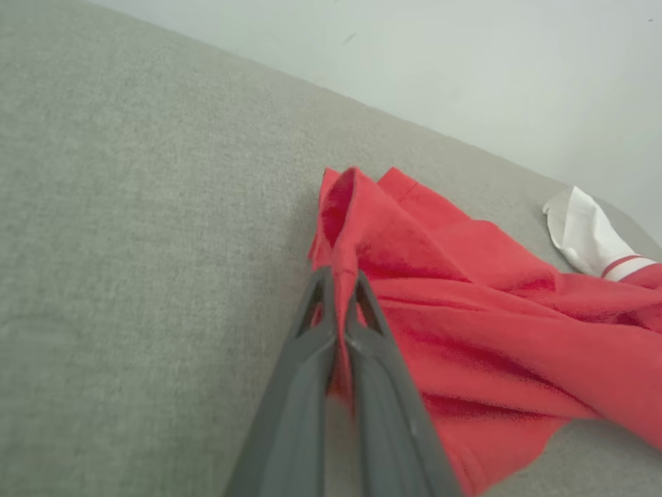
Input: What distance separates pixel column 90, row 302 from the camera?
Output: I'd estimate 0.115 meters.
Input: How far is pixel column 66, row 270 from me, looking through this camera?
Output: Roughly 0.117 meters from the viewpoint.
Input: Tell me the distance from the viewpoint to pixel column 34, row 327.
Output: About 0.104 meters from the camera.
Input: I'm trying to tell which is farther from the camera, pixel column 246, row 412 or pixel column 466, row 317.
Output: Pixel column 466, row 317, by depth.
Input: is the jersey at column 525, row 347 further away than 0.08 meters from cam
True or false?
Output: true
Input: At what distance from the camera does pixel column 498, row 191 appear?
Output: 0.342 meters from the camera.
